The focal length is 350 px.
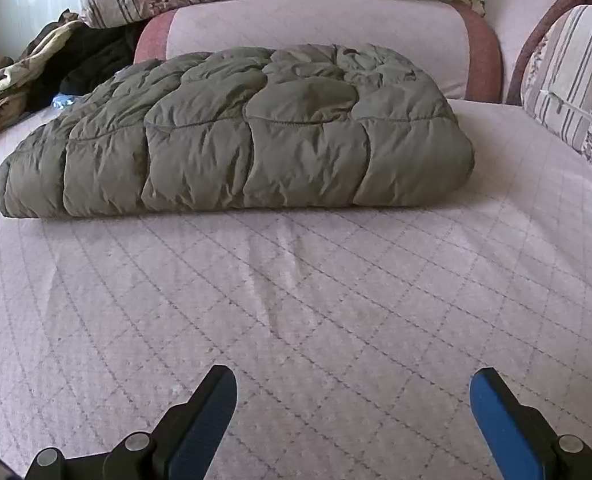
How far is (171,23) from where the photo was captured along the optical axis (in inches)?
24.54

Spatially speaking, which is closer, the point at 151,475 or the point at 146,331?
the point at 151,475

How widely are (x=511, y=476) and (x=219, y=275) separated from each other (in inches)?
9.47

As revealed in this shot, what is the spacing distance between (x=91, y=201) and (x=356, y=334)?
0.275m

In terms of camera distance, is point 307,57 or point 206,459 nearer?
point 206,459

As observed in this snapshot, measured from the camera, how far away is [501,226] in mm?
304

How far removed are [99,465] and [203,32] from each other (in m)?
0.748

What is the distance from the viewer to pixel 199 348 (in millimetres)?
217

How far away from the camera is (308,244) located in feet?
0.972

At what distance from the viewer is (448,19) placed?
60.9 cm

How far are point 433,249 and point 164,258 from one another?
23.2 cm

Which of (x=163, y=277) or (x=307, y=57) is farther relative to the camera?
(x=307, y=57)

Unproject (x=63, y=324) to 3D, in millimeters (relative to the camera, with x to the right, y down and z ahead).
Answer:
(-192, 61, 233)

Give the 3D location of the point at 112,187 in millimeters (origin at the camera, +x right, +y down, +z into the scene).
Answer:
(-172, -51, 293)

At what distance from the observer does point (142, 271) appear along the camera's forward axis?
0.912 feet

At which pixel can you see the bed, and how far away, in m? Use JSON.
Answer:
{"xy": [359, 315], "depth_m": 0.235}

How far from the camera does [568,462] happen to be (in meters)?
0.048

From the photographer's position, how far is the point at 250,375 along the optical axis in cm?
20.1
